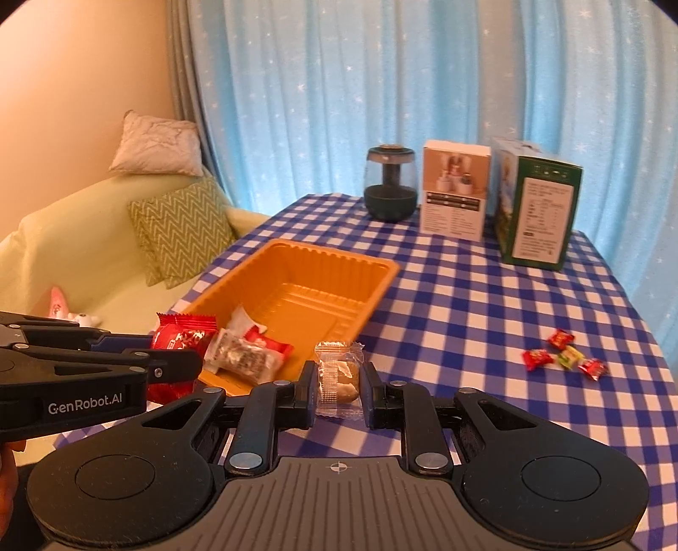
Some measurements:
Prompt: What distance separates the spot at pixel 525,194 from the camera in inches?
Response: 17.4

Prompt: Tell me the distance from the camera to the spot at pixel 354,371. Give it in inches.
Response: 5.3

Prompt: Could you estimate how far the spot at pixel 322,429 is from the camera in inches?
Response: 11.8

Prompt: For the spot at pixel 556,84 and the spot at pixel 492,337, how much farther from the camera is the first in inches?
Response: 5.5

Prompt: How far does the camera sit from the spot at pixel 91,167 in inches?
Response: 41.6

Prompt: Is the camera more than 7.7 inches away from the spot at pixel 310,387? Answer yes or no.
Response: No

